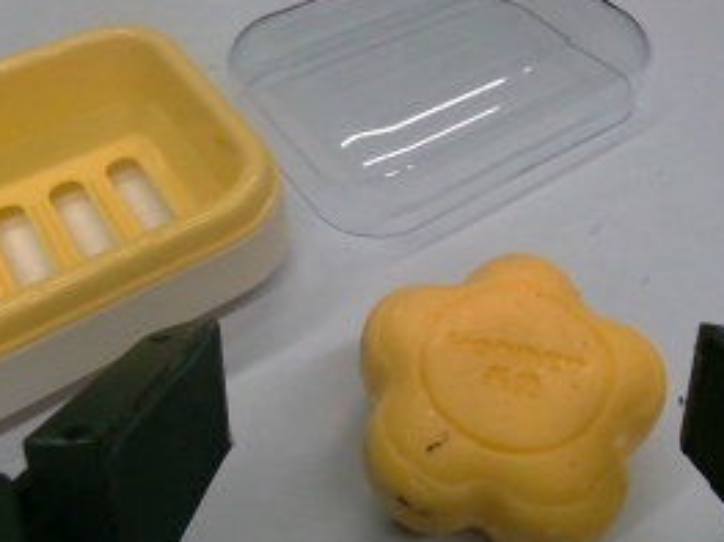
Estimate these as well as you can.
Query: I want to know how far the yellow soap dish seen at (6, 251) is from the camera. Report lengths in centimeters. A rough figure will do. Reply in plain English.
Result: The yellow soap dish seen at (6, 251) is at a depth of 17 centimeters.
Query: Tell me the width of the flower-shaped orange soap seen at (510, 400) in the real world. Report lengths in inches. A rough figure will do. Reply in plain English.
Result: The true width of the flower-shaped orange soap seen at (510, 400) is 2 inches.
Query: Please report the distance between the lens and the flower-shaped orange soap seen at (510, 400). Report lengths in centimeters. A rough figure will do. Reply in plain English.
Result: The flower-shaped orange soap seen at (510, 400) is at a depth of 11 centimeters.
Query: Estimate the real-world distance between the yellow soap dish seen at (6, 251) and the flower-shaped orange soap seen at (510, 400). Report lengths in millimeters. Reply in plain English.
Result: Going straight from the yellow soap dish seen at (6, 251) to the flower-shaped orange soap seen at (510, 400) covers 146 millimeters.
